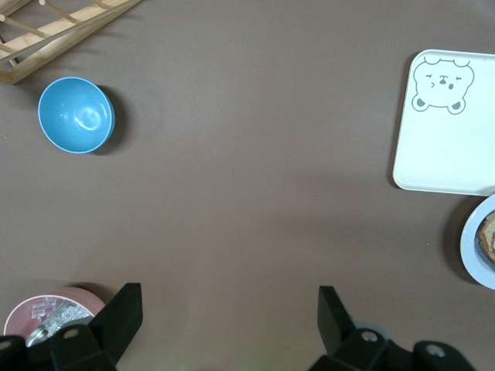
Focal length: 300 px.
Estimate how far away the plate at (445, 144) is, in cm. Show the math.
Physical size ≈ 27.0 cm
Edges: (443, 191), (454, 51)
Size in the image = √((454 − 443)² + (191 − 51)²) = 140 px
Distance from the camera = focal length × physical size ÷ size in the image = 300 × 27.0 ÷ 140 = 57.9 cm
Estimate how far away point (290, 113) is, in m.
0.58
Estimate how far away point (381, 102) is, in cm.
58.0
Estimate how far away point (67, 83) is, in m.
0.53
